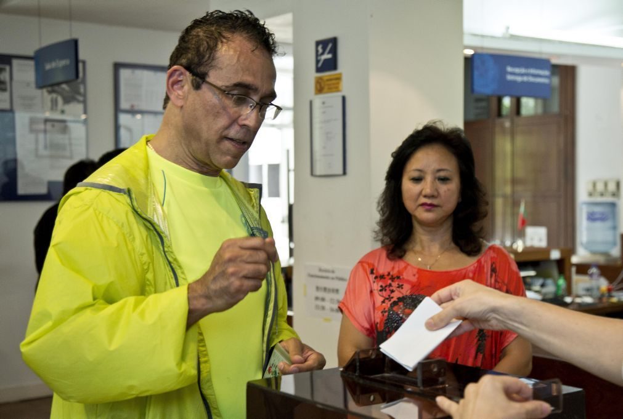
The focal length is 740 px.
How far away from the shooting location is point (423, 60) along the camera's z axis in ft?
13.3

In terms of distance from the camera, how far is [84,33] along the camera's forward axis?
21.4 feet

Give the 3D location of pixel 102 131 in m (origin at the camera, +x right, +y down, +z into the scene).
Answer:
(-1.87, -0.69, 6.66)

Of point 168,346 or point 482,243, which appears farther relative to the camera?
point 482,243

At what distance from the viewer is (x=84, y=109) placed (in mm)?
6566

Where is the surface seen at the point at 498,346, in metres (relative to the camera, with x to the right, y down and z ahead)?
(0.66, 0.48, 2.61)

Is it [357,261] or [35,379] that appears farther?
[35,379]

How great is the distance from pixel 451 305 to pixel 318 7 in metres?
2.93

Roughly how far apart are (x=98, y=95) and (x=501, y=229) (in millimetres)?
5736

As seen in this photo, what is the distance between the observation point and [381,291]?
2.70 m

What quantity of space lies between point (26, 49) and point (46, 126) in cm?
66

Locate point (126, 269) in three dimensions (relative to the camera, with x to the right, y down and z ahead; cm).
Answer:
(-39, 13, 159)

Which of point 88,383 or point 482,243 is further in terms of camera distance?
point 482,243

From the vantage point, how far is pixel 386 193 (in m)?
3.04

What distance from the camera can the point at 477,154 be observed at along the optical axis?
10312 millimetres

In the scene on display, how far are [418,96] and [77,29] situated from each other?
12.1ft

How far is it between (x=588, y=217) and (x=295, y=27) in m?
6.10

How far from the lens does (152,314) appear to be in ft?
4.92

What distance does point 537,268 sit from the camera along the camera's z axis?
5.81 metres

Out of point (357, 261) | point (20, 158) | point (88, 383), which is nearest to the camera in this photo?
point (88, 383)

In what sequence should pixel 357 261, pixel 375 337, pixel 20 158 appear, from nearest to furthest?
1. pixel 375 337
2. pixel 357 261
3. pixel 20 158

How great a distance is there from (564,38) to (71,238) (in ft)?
16.8

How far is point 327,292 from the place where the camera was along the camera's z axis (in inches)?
162
